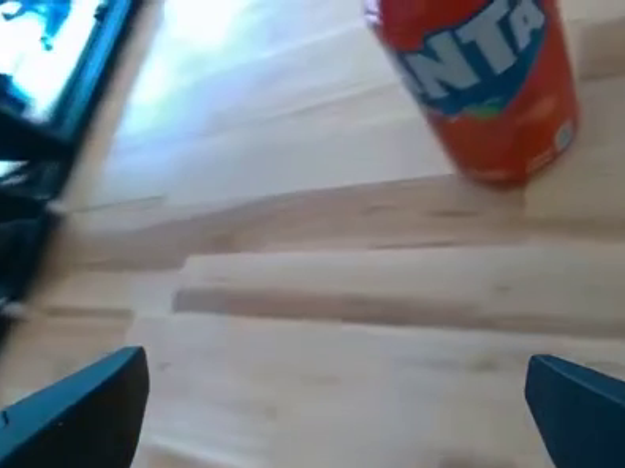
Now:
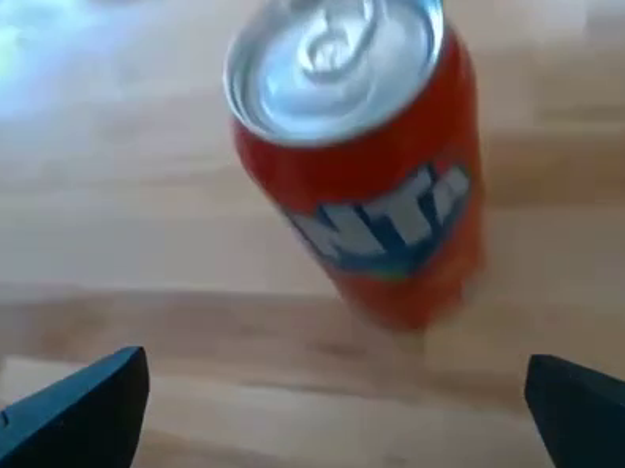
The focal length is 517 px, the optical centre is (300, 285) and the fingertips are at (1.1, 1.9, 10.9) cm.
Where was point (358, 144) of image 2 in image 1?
out of view
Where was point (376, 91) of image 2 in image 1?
out of view
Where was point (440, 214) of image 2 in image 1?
[520, 43]
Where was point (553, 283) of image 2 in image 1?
out of view
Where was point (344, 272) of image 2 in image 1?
[449, 118]
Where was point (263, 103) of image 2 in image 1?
out of view
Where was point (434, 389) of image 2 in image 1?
[537, 229]
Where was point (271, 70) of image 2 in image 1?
out of view
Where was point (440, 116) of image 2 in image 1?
out of view
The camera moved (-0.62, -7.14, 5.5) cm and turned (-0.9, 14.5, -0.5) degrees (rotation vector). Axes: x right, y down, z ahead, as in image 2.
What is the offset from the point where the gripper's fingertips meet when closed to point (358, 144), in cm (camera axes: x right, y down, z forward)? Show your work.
Same point in image 1: out of view, so can't triangulate
Depth ≈ 11.6 cm
Right of the camera = (x - centre x) · depth / focal length = (358 - 300) · 11.6 / 517 = 1.3 cm
Down from the camera = (y - centre y) · depth / focal length = (144 - 285) · 11.6 / 517 = -3.2 cm
From the fingertips = (right, down, depth) - fingertips = (1.3, -3.2, 11.6) - (1.1, 1.9, 10.9) = (0.2, -5.1, 0.7) cm
Between the fingers? no
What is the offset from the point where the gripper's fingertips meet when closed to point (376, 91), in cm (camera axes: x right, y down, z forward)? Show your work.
Same point in image 1: out of view, so can't triangulate
Depth ≈ 11.6 cm
Right of the camera = (x - centre x) · depth / focal length = (376 - 300) · 11.6 / 517 = 1.7 cm
Down from the camera = (y - centre y) · depth / focal length = (91 - 285) · 11.6 / 517 = -4.4 cm
From the fingertips = (right, down, depth) - fingertips = (1.7, -4.4, 11.6) - (1.1, 1.9, 10.9) = (0.6, -6.3, 0.7) cm
Between the fingers? no
